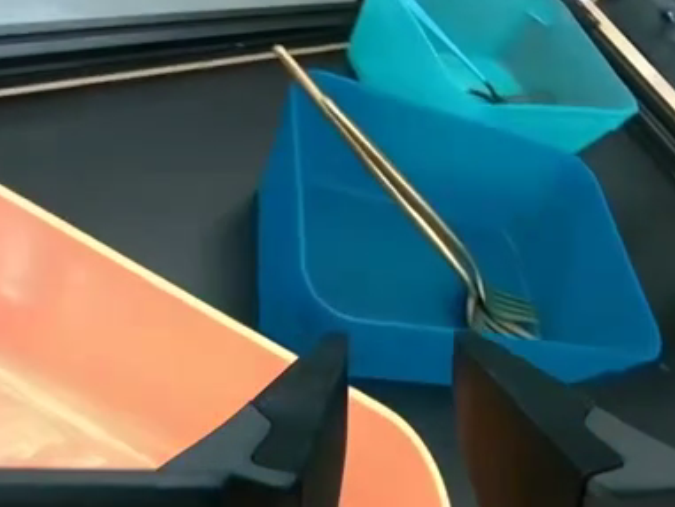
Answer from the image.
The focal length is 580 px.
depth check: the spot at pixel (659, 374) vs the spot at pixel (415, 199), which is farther spot at pixel (659, 374)
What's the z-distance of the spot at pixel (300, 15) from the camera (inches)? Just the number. 14.6
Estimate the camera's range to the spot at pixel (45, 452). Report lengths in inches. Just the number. 7.6
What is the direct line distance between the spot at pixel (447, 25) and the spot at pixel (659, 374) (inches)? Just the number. 11.2
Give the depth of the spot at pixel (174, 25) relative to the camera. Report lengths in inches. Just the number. 12.3
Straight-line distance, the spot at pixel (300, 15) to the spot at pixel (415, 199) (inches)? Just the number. 6.9
